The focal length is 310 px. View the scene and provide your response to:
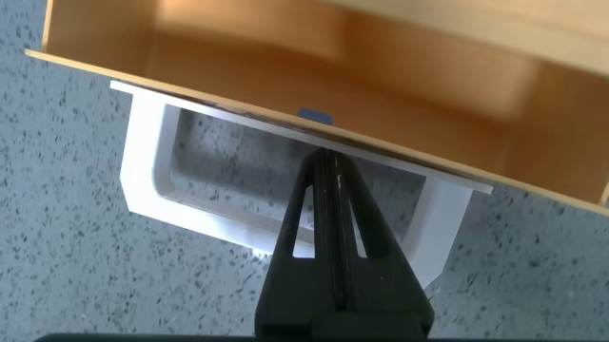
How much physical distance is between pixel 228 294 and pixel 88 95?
142 millimetres

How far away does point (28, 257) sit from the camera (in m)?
0.195

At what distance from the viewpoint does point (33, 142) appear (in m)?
0.183

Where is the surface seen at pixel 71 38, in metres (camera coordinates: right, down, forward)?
(-0.080, -0.047, 0.106)

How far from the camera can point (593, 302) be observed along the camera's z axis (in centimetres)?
16.6

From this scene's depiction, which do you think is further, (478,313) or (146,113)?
(478,313)

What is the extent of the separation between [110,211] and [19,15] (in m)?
0.121

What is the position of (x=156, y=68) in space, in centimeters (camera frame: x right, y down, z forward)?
(-6.7, -4.9, 14.2)

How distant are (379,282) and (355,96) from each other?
90 millimetres

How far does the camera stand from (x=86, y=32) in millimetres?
110

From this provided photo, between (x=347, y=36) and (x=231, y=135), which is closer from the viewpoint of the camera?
(x=347, y=36)

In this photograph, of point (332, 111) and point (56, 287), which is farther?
point (56, 287)

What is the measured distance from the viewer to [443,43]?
0.131 meters

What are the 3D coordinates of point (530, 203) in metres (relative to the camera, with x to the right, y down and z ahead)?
(0.121, 0.015, 0.162)

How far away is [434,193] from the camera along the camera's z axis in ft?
0.416

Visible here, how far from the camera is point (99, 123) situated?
17.8 cm

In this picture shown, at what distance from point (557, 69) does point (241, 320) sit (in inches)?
7.94

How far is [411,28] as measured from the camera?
131 mm

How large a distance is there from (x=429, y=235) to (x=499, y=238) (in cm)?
6.4

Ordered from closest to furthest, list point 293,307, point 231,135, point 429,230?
point 293,307 < point 429,230 < point 231,135

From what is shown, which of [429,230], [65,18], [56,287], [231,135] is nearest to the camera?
[65,18]

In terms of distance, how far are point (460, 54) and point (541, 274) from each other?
0.128 meters

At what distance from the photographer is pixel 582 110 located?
114 millimetres
